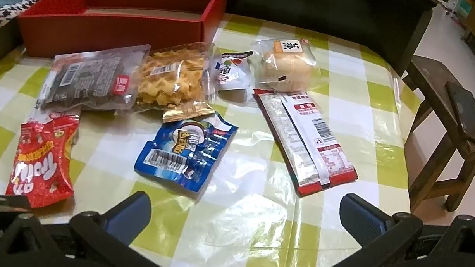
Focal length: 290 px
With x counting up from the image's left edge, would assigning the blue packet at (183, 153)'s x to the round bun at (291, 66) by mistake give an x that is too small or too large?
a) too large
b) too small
b)
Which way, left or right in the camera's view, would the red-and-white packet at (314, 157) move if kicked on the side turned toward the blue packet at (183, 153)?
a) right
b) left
a)
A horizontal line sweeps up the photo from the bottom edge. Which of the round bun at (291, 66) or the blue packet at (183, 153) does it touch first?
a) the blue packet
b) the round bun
a)
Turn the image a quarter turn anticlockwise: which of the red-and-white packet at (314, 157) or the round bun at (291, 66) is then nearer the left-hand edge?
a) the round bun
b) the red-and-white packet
a)
